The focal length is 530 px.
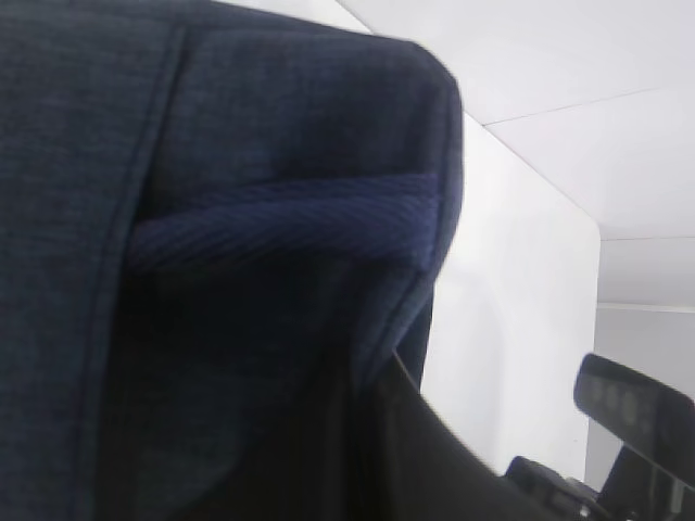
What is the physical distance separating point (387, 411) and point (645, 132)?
0.530 m

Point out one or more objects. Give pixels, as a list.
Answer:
- navy fabric [218, 163]

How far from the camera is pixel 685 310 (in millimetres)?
1110

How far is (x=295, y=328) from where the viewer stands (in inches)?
4.78

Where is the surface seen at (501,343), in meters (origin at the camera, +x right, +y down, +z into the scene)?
(0.165, 0.108, 0.575)

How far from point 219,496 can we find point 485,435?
536 millimetres

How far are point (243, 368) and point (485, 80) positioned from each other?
426 millimetres

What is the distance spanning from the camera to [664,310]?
1.139 meters

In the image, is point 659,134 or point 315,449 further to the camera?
point 659,134

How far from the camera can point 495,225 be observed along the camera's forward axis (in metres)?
0.574

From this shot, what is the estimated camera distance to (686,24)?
37.4 centimetres

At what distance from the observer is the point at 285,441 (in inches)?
3.12

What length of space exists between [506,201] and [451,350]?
7.32 inches

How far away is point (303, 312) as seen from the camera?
12.1 cm

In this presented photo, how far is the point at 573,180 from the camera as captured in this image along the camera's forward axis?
25.47 inches

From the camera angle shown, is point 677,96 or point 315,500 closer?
point 315,500

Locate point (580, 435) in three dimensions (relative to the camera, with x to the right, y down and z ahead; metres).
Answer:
(0.309, 0.256, 0.715)

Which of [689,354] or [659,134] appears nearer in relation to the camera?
[659,134]
